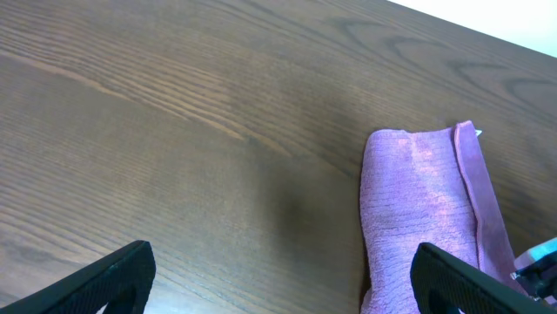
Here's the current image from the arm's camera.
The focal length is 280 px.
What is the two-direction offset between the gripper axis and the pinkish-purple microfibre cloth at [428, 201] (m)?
0.186 m right and 0.133 m down.
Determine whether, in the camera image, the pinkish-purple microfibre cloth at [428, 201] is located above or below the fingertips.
Above.
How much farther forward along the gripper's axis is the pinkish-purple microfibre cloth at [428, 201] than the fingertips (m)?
Approximately 0.222 m.
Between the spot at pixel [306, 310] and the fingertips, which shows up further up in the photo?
The fingertips.
